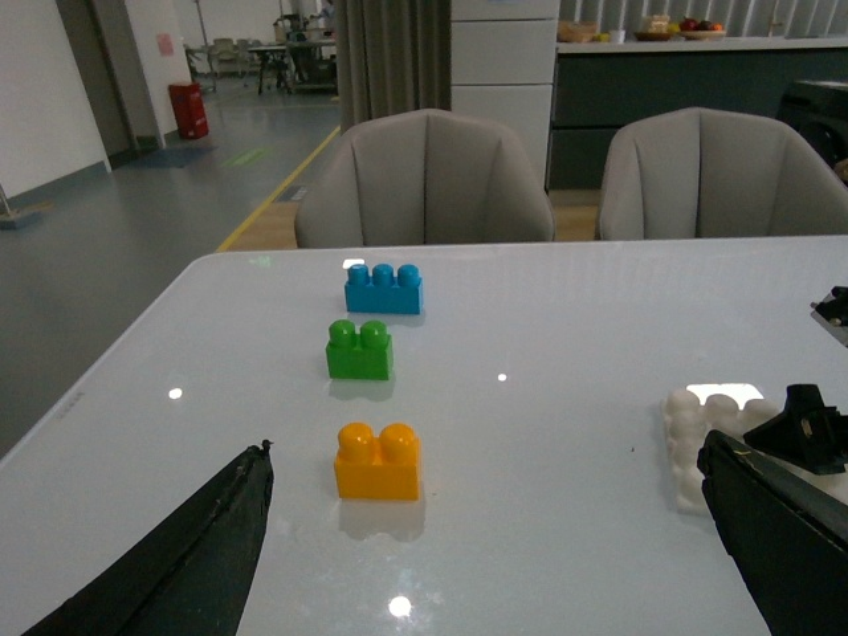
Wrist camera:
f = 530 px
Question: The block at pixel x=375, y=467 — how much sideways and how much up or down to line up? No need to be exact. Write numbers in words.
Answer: five centimetres left, twenty-two centimetres down

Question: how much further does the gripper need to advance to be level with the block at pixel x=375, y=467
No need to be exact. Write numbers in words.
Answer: twenty-two centimetres

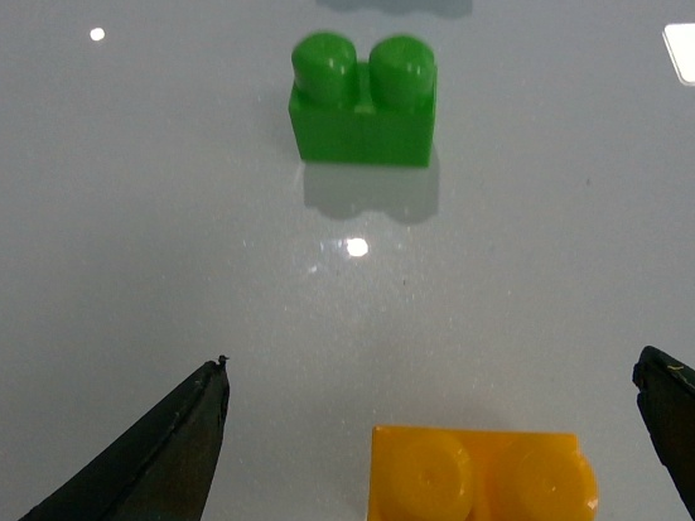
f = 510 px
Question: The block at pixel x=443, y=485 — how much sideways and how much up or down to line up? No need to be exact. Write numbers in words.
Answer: one centimetre right, five centimetres down

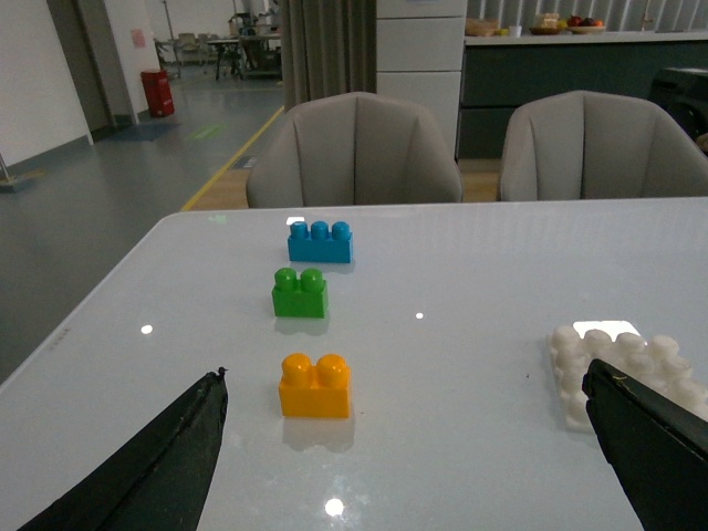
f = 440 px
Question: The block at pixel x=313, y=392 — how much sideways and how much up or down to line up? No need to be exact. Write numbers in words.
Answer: five centimetres left, twenty-three centimetres down

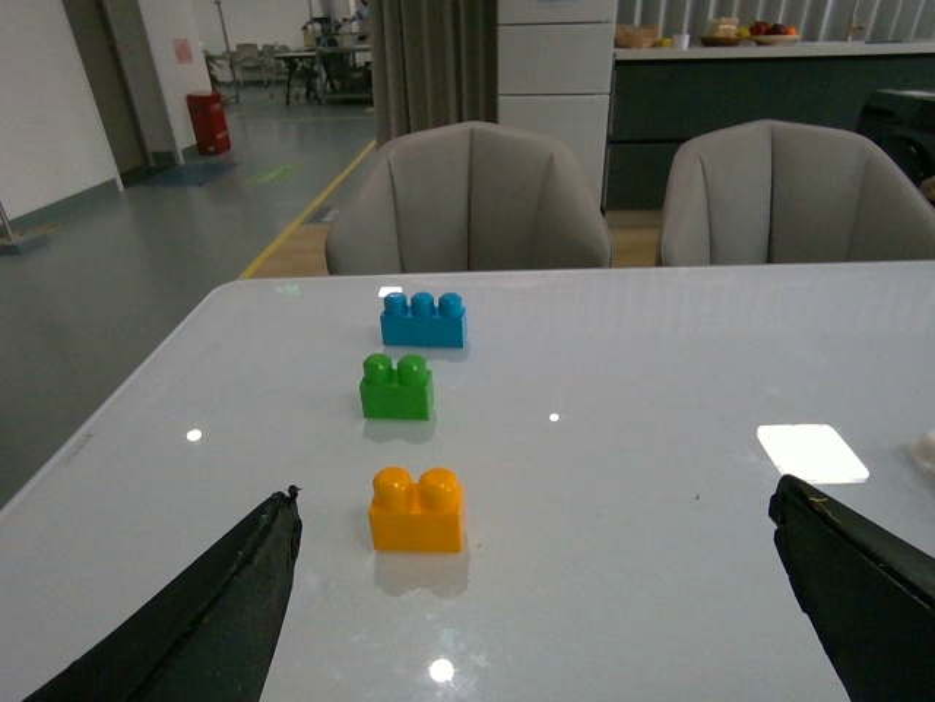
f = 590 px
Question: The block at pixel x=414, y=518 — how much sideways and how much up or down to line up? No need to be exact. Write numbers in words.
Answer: five centimetres left, twenty-three centimetres down

